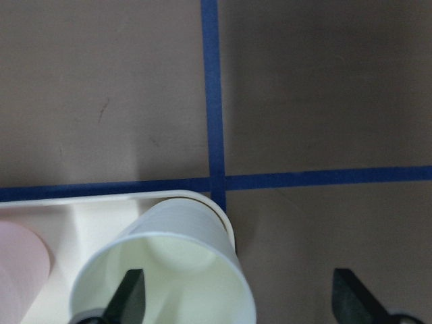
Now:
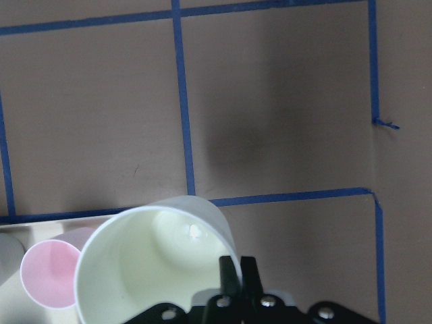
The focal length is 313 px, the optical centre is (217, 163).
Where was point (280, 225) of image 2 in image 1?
[384, 226]
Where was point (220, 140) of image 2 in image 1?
[281, 52]
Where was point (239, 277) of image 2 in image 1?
on the gripper
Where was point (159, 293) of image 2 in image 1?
out of view
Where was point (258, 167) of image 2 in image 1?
[355, 112]
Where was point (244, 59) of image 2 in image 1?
out of view
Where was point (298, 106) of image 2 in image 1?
out of view
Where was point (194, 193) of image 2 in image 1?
[222, 160]
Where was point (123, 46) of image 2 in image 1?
out of view
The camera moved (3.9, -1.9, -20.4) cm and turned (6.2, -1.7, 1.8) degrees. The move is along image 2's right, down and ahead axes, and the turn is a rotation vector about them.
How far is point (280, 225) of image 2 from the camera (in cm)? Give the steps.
Same point in image 1: (384, 226)
Lens distortion: small
With the camera's turn undone = (384, 226) rotated by (-6.2, 1.7, -1.8) degrees = (404, 258)
Disparity in x = 404 - 280 = 124 px
Pixels from centre = 404 - 217 = 187 px
Depth = (focal length * move right - pixels from centre * move ahead) / disparity = (313 * 3.9 - 187 * (-20.4)) / 124 = (1220.7 - (-3814.8)) / 124 = 5035.5 / 124 = 40.6 cm
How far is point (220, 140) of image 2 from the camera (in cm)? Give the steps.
Same point in image 1: (281, 52)
Lens distortion: small
With the camera's turn undone = (281, 52) rotated by (-6.2, 1.7, -1.8) degrees = (286, 86)
Disparity in x = 286 - 220 = 66 px
Pixels from centre = 286 - 217 = 69 px
Depth = (focal length * move right - pixels from centre * move ahead) / disparity = (313 * 3.9 - 69 * (-20.4)) / 66 = (1220.7 - (-1407.6)) / 66 = 2628.3 / 66 = 39.8 cm
